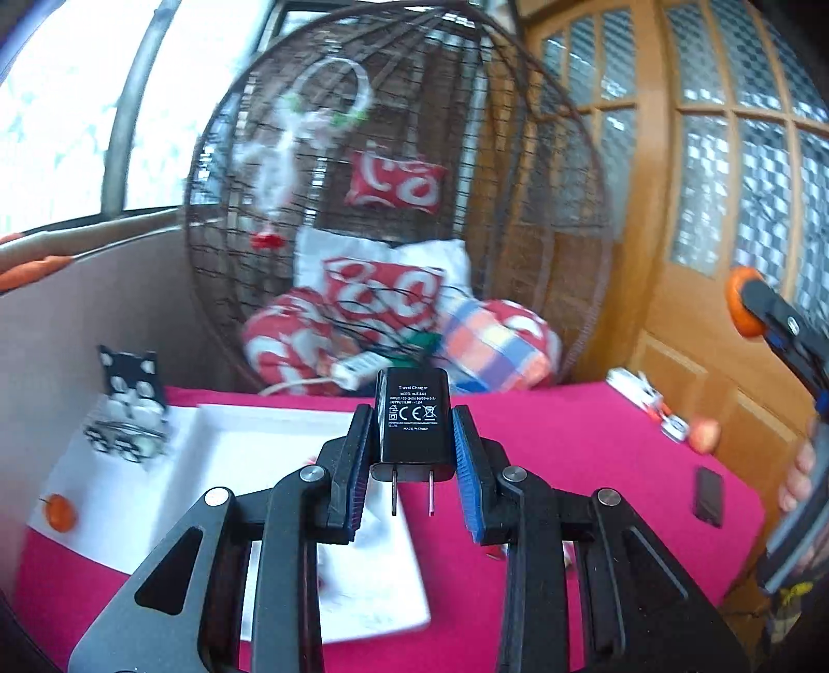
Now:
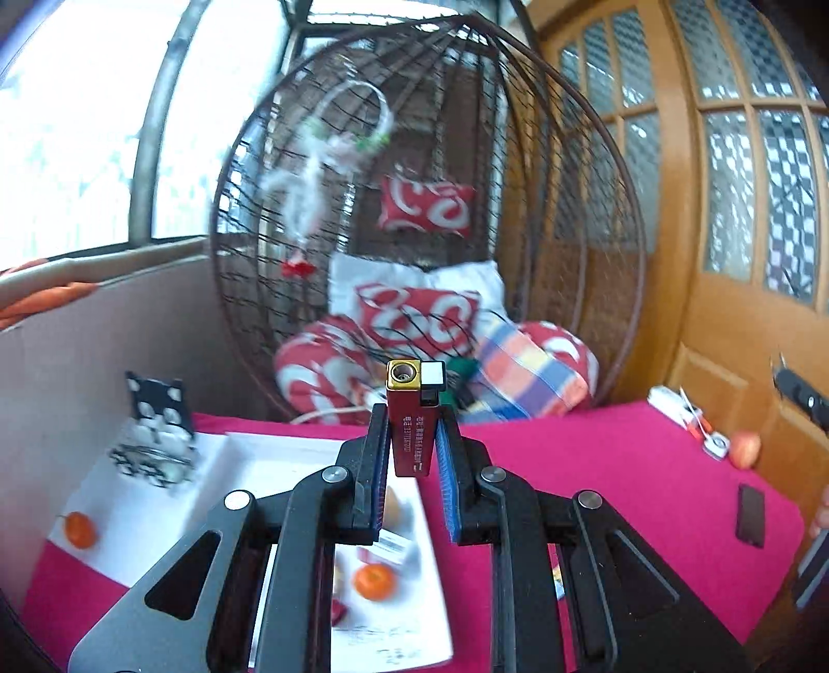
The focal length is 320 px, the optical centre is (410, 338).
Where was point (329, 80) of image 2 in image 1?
[311, 55]
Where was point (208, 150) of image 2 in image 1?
[180, 121]
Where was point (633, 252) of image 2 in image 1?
[598, 239]
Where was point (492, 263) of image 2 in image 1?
[459, 241]
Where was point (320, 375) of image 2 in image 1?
[288, 347]
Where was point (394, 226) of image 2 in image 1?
[362, 201]
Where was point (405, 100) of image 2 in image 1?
[384, 77]
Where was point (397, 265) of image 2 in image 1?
[364, 239]
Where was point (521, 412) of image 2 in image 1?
[483, 386]
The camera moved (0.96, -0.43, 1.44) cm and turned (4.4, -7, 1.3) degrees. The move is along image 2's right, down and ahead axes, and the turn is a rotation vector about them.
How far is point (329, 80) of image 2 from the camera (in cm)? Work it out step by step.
Match in image 1: (311, 55)
Lens distortion: too large to triangulate
Estimated depth ≈ 53.9 cm
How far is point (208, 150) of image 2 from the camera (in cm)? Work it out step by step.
Match in image 1: (180, 121)
Lens distortion: too large to triangulate
Estimated depth ≈ 88.3 cm
